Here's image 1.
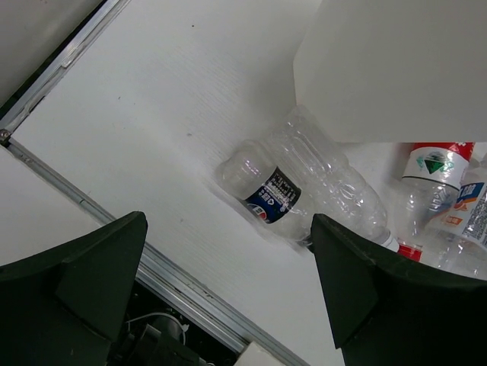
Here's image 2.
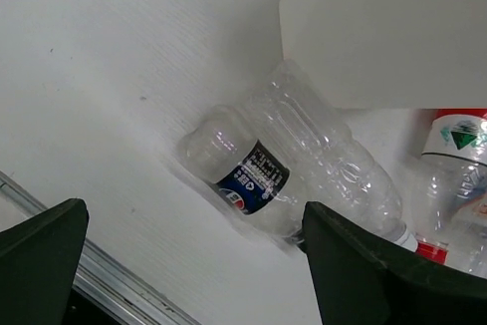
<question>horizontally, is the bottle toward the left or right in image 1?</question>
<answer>right</answer>
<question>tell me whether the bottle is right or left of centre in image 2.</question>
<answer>right</answer>
